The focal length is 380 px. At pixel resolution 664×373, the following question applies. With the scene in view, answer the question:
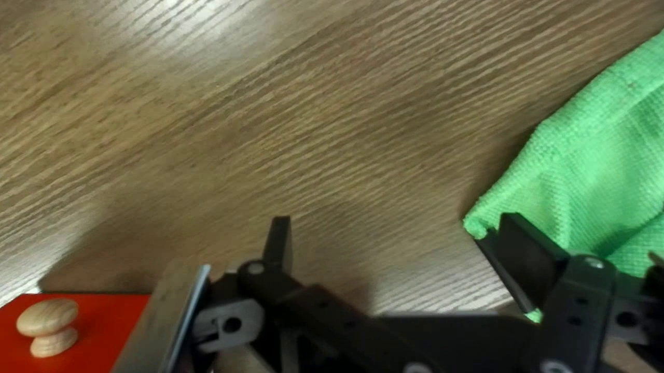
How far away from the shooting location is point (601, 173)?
0.191m

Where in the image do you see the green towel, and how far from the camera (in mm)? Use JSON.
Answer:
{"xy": [591, 176], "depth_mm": 192}

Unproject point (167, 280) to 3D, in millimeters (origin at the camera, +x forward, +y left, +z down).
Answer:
(106, 46, 26)

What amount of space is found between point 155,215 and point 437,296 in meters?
0.171

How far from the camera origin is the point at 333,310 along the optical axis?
0.088 meters

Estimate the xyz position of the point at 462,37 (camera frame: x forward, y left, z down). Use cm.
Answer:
(18.0, -6.1, -7.2)

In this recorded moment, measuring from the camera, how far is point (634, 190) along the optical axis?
18.9 centimetres

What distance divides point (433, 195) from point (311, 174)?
67 millimetres

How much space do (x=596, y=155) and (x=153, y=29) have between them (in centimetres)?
22.7

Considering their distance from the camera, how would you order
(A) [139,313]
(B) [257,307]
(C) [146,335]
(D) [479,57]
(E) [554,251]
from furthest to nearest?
(A) [139,313]
(D) [479,57]
(E) [554,251]
(B) [257,307]
(C) [146,335]

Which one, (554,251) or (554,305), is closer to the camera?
(554,305)

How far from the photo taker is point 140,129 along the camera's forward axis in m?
0.204

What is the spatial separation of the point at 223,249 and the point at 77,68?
12.2cm

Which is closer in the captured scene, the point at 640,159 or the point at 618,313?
the point at 618,313

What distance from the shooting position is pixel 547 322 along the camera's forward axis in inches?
3.23

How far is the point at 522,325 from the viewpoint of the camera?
0.092m

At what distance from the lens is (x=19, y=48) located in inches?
7.67

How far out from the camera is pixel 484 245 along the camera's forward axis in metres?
0.207
